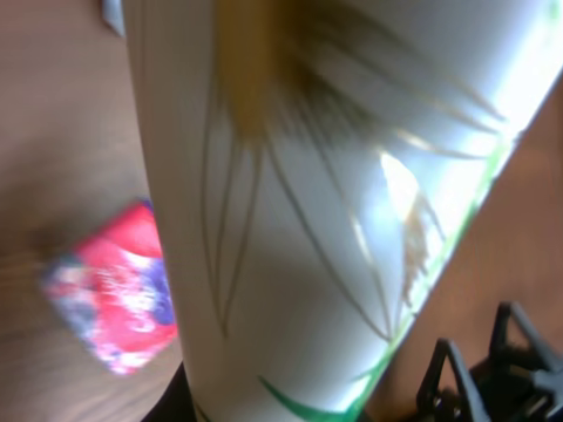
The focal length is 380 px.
Query: How far is the point at (557, 117) away from the point at (558, 164)?
A. 9.2cm B. 16.1cm
Result: A
Query: Compare the depth of the point at (456, 250) and the point at (558, 164); which is closer to the camera?
A. the point at (456, 250) B. the point at (558, 164)
Result: A
Query: How far are the point at (509, 284) and the point at (456, 250) from each other?
A. 7.6cm B. 16.4cm
Result: B
Query: Looking at this photo, what's the depth of the point at (509, 284)?
A. 50.5cm B. 73.3cm
Result: B
Query: How far off is the point at (557, 117) from whoever took this picture?
A. 79.3cm B. 49.1cm
Result: A
Query: How far off is the point at (81, 196) from whoever took this picture?
A. 72.0cm B. 141.5cm C. 36.6cm
Result: C
Query: The point at (9, 68) is how far from the point at (81, 196)?
A. 3.2cm B. 13.4cm C. 6.5cm D. 27.4cm
Result: B
